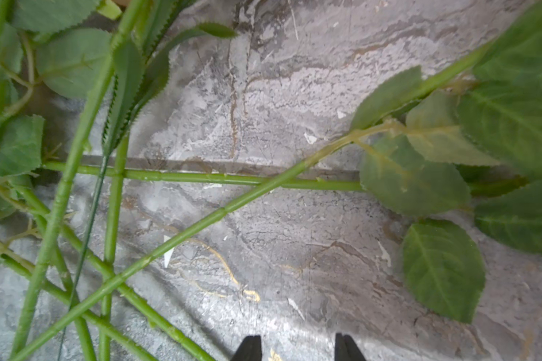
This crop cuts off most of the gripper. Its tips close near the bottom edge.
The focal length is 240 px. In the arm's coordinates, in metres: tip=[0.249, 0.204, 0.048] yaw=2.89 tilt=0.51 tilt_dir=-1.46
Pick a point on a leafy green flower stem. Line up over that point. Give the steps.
Leafy green flower stem: at (96, 93)
Where the gripper would land: (316, 307)
Offset right in the image ≈ -0.093 m
Offset up in the image ≈ 0.099 m
Image right, in the arm's axes = (cos(yaw), sin(yaw)) = (cos(2.89), sin(2.89)) = (-0.969, 0.249)
Image up, in the arm's axes = (-sin(yaw), cos(yaw)) = (-0.249, -0.969)
Move = offset right × image right + offset up × image up = -0.093 × (-0.969, 0.249) + 0.099 × (-0.249, -0.969) = (0.065, -0.119) m
Goal = tip + move = (0.249, 0.204) + (0.065, -0.119) = (0.314, 0.085) m
Length of the move = √(0.065² + (-0.119)²) = 0.136 m
Lined up before moving (within 0.02 m)? 0.136 ≥ 0.02, so no
